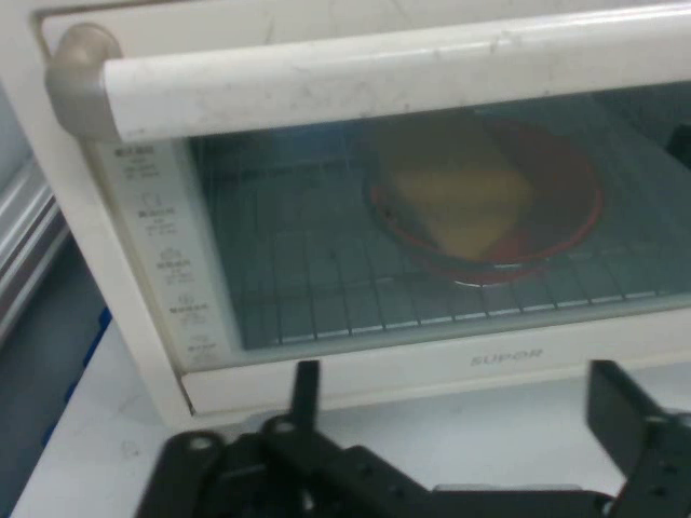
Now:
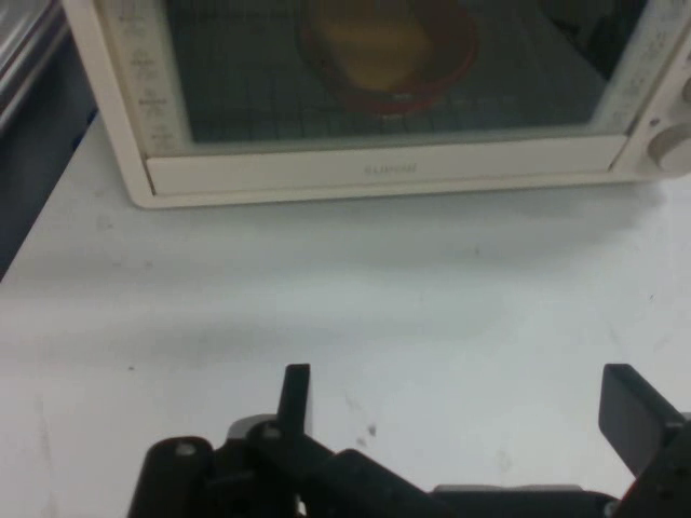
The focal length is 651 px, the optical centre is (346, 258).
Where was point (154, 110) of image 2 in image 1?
[191, 318]
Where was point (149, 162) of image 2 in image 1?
[186, 378]
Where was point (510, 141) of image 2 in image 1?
[669, 311]
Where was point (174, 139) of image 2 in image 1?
[218, 349]
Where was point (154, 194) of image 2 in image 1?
[193, 414]
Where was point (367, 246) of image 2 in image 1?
[481, 462]
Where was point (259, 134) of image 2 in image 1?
[330, 330]
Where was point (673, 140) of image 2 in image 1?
out of view
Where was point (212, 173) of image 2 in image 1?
[268, 383]
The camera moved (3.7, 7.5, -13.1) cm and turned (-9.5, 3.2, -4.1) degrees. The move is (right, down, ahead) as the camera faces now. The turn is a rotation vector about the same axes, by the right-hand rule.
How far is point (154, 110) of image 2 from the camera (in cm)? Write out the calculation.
Same point in image 1: (191, 318)
Lens distortion: small
With the camera's turn undone = (191, 318) rotated by (9.5, -3.2, 4.1) degrees = (152, 197)
Parallax in y = 197 - 110 = 87 px
Pixels from centre = 197 - 258 = -61 px
Depth = (focal length * move down - pixels from centre * move ahead) / parallax = (651 * 7.5 - (-61) * (-13.1)) / 87 = (4882.5 - 799.1) / 87 = 4083.4 / 87 = 46.9 cm
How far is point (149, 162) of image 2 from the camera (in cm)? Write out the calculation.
Same point in image 1: (186, 378)
Lens distortion: small
With the camera's turn undone = (186, 378) rotated by (9.5, -3.2, 4.1) degrees = (145, 257)
Parallax in y = 257 - 162 = 95 px
Pixels from centre = 257 - 258 = -1 px
Depth = (focal length * move down - pixels from centre * move ahead) / parallax = (651 * 7.5 - (-1) * (-13.1)) / 95 = (4882.5 - 13.1) / 95 = 4869.4 / 95 = 51.3 cm
